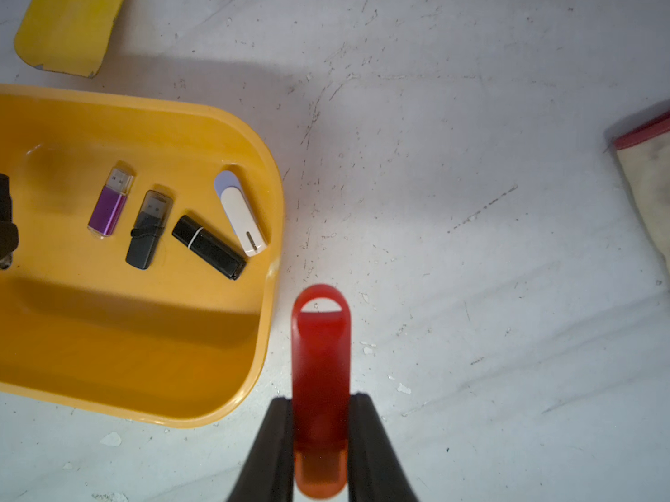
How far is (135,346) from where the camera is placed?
219 millimetres

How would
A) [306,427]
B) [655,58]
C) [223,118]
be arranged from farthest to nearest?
[655,58]
[223,118]
[306,427]

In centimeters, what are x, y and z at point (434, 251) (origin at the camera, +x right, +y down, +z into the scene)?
(7.0, 0.0, 22.0)

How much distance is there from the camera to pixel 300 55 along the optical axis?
8.52 inches

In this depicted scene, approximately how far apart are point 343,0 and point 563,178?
0.192 meters

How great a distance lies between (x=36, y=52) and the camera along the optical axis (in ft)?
0.683

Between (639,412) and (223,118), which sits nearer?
(223,118)

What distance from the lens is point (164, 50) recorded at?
0.726ft

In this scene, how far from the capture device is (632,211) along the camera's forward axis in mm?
213

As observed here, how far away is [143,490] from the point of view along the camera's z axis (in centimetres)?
24.0

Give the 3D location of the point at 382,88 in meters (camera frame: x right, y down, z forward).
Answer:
(0.034, -0.108, 0.215)

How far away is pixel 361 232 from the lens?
0.727 feet

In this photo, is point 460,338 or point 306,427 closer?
point 306,427

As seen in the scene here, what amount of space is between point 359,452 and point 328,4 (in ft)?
0.830

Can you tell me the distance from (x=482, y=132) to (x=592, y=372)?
17.1cm

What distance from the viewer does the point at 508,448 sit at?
22.5 cm

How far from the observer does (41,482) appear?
244 millimetres

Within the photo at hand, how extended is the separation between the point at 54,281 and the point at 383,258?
10.23 inches

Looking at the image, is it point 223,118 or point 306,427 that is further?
point 223,118

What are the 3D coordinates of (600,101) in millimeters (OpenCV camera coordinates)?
(176, -93, 210)

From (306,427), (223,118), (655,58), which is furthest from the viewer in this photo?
(655,58)

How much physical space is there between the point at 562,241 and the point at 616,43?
0.126 m

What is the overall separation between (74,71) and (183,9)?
0.090m
